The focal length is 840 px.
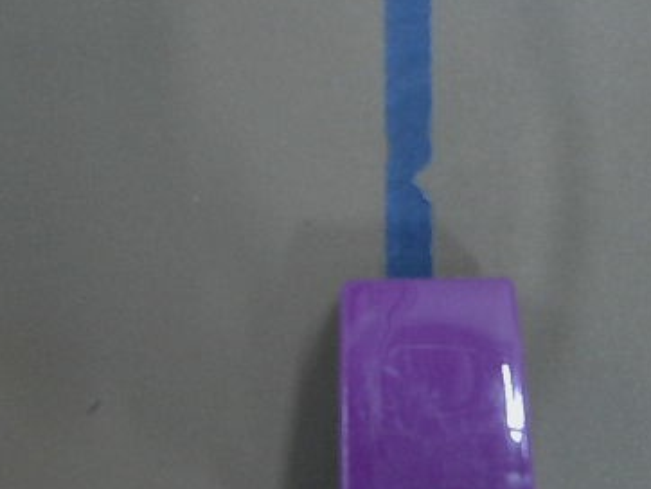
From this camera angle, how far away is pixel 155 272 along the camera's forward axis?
178 mm

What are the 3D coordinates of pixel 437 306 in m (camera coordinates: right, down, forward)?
(0.020, 0.011, 0.149)

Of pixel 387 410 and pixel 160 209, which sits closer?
pixel 387 410

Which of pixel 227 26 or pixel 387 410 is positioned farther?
pixel 227 26

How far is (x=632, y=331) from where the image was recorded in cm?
17.3

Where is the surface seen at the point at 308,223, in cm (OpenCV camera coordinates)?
(-0.4, -0.4, 17.6)

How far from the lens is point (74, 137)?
178mm

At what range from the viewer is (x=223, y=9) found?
0.176 metres

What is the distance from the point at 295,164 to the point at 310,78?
0.019 m

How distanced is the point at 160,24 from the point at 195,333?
0.215ft

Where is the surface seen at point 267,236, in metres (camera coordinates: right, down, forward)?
(-0.012, -0.002, 0.176)

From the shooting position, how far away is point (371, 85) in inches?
6.88

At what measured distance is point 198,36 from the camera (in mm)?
176

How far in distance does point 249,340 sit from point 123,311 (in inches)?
1.06

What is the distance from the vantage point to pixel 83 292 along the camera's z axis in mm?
178

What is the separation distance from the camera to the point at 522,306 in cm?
17.4

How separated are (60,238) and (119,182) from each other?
1.7cm

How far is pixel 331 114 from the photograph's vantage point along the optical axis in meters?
0.175

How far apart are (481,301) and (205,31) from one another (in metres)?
0.081

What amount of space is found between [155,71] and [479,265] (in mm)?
79
